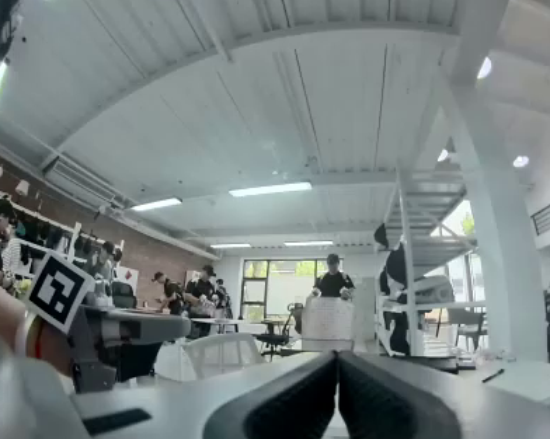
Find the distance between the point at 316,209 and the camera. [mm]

Depth: 4178 mm.

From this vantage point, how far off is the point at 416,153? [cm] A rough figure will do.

The camera is 211 cm from the point at 416,153.

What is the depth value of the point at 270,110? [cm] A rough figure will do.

About 219 cm from the camera.

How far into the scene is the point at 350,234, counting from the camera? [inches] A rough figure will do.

About 194 in.

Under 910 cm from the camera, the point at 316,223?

Yes

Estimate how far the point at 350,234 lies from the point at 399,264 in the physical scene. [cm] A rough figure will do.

They're about 404 cm apart.

